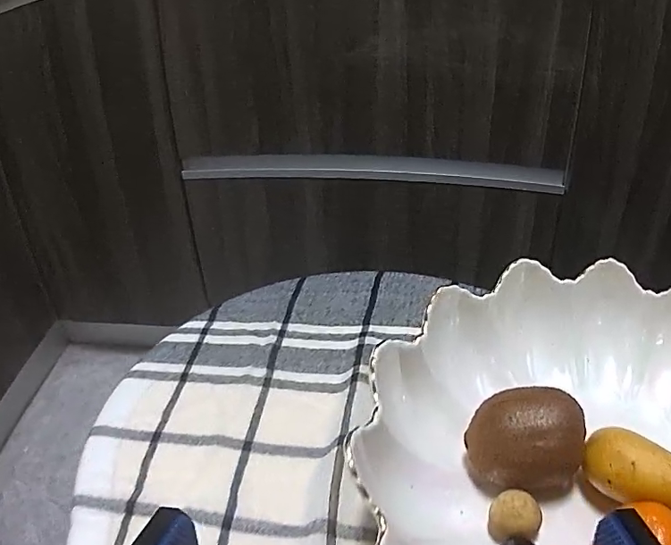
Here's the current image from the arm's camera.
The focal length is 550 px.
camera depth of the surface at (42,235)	96 centimetres
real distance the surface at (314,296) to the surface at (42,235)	76 centimetres
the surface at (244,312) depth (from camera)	42 centimetres
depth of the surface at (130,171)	86 centimetres
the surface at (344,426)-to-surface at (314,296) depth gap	12 centimetres
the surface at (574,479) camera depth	27 centimetres
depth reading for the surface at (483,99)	71 centimetres
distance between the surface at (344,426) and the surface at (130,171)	69 centimetres
